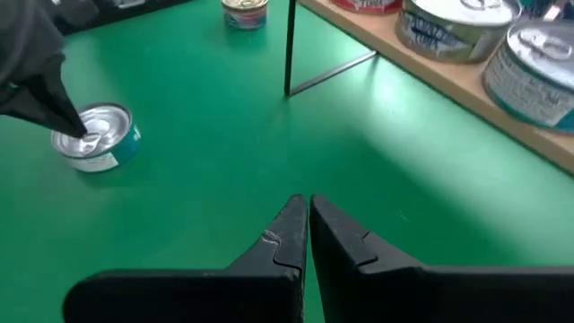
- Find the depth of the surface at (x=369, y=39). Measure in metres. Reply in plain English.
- The surface at (x=369, y=39) is at a depth of 0.260 m.
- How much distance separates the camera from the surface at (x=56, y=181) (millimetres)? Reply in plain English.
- The surface at (x=56, y=181) lies at roughly 322 mm from the camera.
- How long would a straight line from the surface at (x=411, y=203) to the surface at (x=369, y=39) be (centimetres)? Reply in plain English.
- distance from the surface at (x=411, y=203) to the surface at (x=369, y=39) is roughly 17.7 cm
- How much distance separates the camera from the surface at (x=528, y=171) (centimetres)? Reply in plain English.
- The surface at (x=528, y=171) lies at roughly 34.9 cm from the camera.
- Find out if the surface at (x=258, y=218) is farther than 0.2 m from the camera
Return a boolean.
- True
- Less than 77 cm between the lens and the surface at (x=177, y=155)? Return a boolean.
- True
